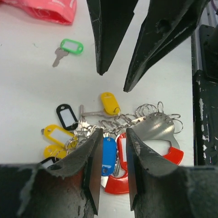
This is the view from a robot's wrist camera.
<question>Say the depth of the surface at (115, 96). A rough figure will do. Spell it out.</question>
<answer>Two hundred eighty-eight millimetres.</answer>
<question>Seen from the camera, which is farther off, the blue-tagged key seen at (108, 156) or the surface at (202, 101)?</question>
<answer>The surface at (202, 101).</answer>
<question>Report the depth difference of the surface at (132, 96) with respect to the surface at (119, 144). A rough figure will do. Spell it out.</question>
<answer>Sixty-one millimetres.</answer>
